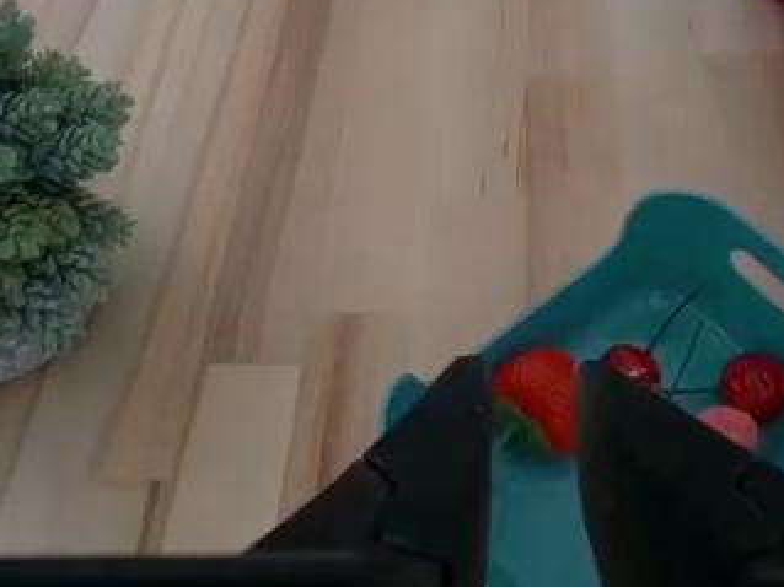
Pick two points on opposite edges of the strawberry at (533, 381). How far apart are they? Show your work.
Physical span ≈ 3.3 cm
Edge pixels: (533, 349), (533, 438)
Apparent span = 438 − 349 = 89 px
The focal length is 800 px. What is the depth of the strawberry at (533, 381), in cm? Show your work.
Distance from the camera = focal length × physical span ÷ apparent span = 800 × 3.3 ÷ 89 = 29.7 cm
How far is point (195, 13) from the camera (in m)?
0.455
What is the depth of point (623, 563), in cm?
8.5
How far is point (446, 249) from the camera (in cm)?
36.0
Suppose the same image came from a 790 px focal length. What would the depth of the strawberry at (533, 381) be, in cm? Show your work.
Distance from the camera = focal length × physical span ÷ apparent span = 790 × 3.3 ÷ 89 = 29.3 cm
